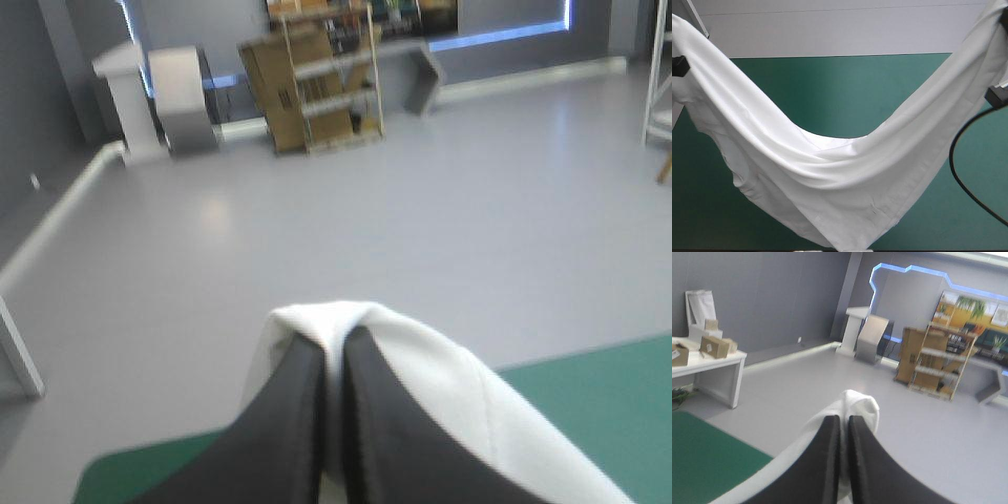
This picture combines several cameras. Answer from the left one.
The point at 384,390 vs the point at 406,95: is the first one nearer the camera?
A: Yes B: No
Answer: A
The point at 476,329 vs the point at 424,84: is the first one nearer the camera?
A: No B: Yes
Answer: B
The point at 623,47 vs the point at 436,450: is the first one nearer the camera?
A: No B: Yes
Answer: A
